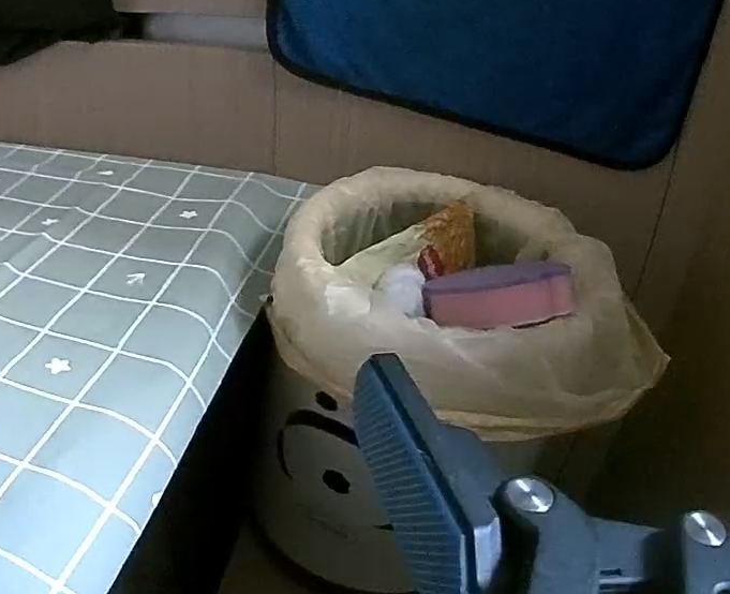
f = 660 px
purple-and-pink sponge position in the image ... (495, 294)
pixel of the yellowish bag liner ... (581, 385)
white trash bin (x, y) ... (324, 492)
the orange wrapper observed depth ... 514 mm.
